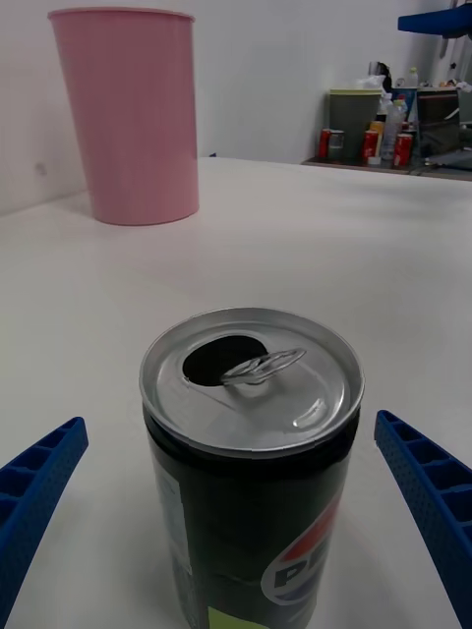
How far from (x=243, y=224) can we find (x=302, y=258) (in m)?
0.128

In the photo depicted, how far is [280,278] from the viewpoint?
36.0cm

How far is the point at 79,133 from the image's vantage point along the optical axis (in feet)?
1.532

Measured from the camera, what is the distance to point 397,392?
0.746 ft

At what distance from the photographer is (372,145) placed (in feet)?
4.652

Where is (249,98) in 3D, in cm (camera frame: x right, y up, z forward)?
(3.9, 57.6, 101.5)

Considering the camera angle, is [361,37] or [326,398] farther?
[361,37]

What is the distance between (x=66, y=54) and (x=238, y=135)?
2.170ft

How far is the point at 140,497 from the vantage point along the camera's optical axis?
173 millimetres

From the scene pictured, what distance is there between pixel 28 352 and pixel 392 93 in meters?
2.004

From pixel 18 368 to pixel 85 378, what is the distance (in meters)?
0.051

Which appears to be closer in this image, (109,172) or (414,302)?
(414,302)

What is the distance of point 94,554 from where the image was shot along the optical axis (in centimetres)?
15.3

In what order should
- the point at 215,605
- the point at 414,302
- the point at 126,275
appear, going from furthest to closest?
the point at 126,275 → the point at 414,302 → the point at 215,605

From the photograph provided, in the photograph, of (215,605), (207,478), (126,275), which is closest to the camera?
(207,478)

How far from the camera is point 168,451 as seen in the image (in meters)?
0.081

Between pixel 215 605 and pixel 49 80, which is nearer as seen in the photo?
pixel 215 605

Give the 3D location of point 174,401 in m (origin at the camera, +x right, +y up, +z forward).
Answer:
(-0.013, -0.019, 0.086)

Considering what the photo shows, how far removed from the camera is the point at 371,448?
0.635 feet

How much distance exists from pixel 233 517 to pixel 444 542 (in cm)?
5.4

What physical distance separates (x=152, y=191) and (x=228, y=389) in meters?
0.438

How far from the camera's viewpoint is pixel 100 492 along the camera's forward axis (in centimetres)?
17.6

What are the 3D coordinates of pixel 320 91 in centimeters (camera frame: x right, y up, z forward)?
(30.5, 80.2, 136.8)
